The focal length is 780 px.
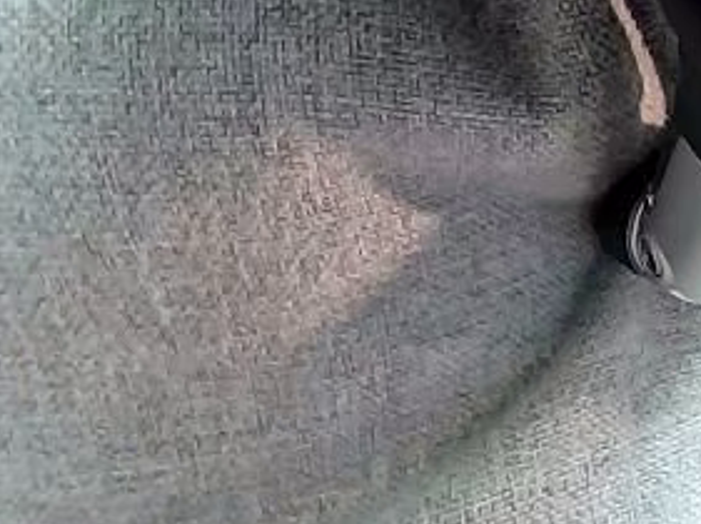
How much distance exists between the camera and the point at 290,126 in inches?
3.13

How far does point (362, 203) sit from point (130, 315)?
0.031 m

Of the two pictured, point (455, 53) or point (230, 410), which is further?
point (230, 410)

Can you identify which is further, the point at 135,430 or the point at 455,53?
the point at 135,430

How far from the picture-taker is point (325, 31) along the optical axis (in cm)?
7.7

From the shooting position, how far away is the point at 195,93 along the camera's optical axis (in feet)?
0.265

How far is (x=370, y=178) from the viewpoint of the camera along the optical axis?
8.3cm

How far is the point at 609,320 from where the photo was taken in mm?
99

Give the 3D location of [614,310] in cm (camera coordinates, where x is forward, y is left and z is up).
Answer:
(9.9, -3.4, -0.7)

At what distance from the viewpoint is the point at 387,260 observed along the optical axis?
3.53 inches

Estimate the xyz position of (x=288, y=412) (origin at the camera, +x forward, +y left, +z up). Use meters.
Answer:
(0.098, 0.007, -0.018)

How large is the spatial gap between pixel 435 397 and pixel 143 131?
46 mm

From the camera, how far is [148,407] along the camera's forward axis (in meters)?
0.102

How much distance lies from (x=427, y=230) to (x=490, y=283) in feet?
0.038

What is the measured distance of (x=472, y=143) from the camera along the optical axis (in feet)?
0.264

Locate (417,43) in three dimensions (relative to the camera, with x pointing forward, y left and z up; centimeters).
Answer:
(7.6, -0.7, 2.2)

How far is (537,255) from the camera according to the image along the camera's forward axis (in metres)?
0.095
